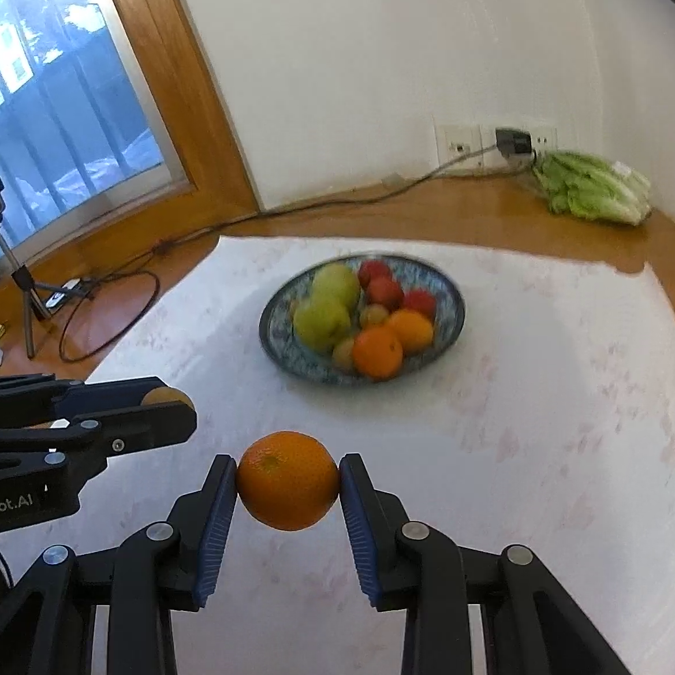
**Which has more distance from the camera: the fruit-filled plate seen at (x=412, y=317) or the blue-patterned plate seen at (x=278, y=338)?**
The blue-patterned plate

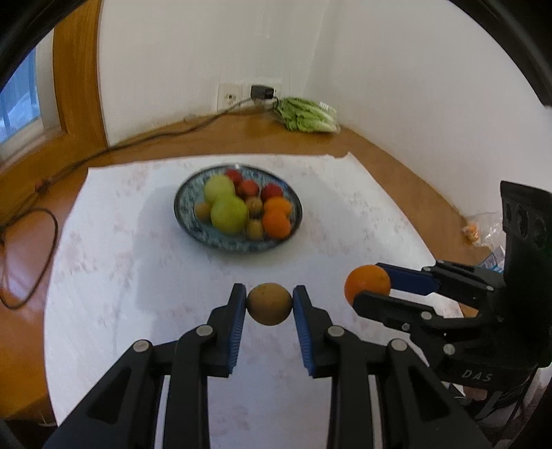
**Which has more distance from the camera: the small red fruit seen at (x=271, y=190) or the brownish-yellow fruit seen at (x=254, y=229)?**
The small red fruit

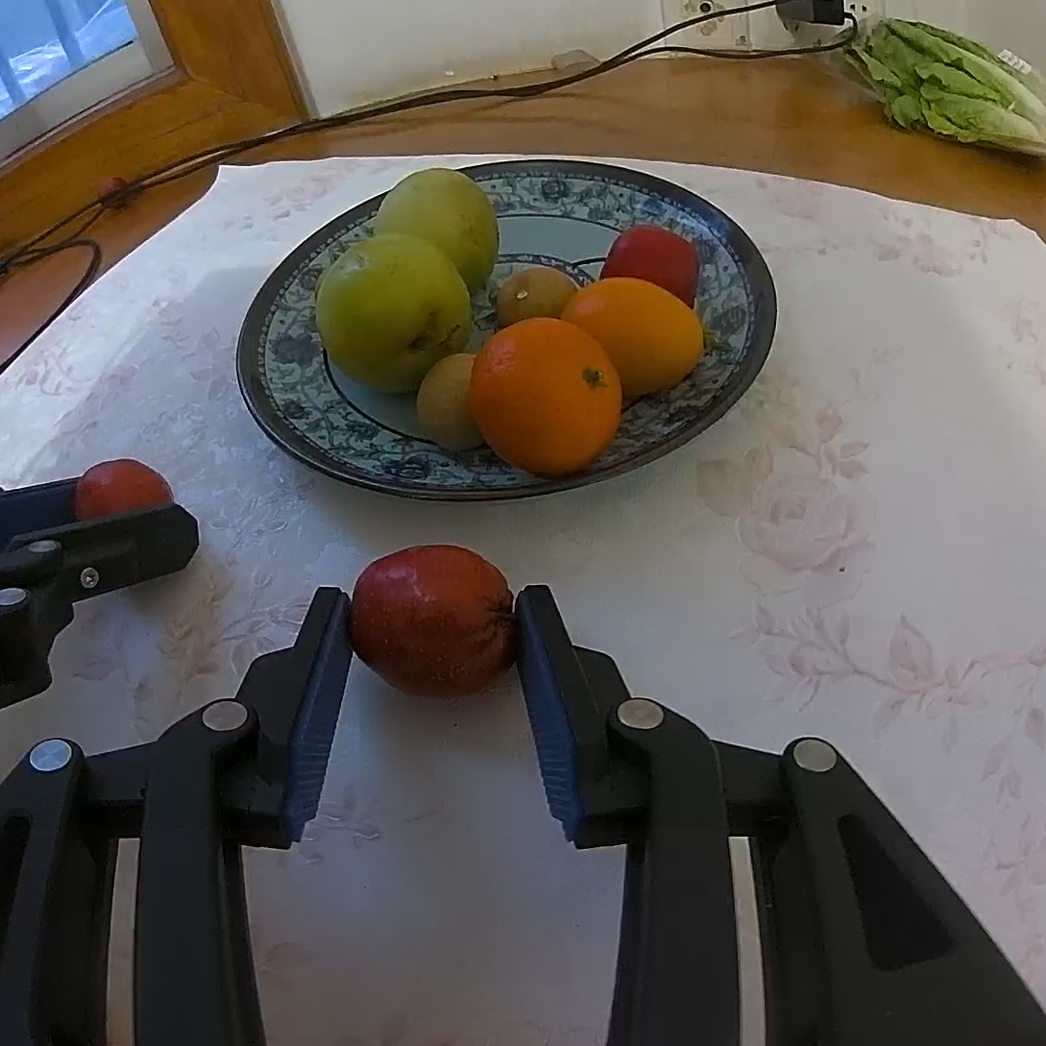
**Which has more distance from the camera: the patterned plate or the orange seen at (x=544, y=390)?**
The patterned plate

